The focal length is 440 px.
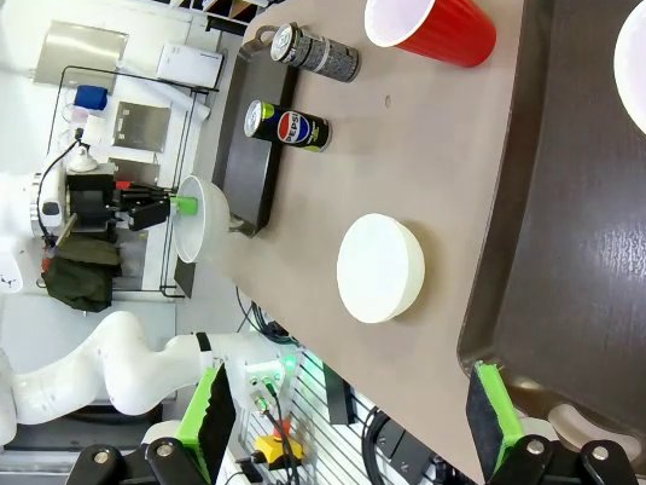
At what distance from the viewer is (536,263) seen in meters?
0.333

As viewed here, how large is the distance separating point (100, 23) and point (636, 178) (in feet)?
13.735

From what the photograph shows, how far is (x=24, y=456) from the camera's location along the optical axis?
105.52 inches

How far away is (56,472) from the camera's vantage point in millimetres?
2721

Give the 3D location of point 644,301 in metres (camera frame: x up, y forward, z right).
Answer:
(-0.042, 0.251, 0.228)

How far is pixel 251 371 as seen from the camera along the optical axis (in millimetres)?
918

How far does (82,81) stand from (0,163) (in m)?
1.014

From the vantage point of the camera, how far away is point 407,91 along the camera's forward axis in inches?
19.14

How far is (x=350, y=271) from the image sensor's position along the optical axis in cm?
47.7

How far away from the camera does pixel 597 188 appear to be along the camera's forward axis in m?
0.290

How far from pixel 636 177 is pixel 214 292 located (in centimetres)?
347.6

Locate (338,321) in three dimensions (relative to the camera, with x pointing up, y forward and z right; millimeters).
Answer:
(-102, 565, 20)

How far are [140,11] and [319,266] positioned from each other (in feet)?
12.817

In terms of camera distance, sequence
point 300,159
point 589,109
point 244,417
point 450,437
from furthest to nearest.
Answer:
point 244,417
point 300,159
point 450,437
point 589,109

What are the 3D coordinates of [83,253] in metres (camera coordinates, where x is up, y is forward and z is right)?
(-0.083, 3.274, -1.985)

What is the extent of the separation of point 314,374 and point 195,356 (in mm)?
254

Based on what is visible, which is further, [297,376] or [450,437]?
[297,376]

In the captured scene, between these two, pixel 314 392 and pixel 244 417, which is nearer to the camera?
pixel 314 392

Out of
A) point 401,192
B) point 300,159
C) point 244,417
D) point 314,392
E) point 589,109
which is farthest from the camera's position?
point 244,417

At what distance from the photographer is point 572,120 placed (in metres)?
0.308

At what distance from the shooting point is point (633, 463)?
0.227 meters

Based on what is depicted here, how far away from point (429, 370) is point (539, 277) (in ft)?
0.517

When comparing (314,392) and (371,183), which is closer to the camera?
(371,183)
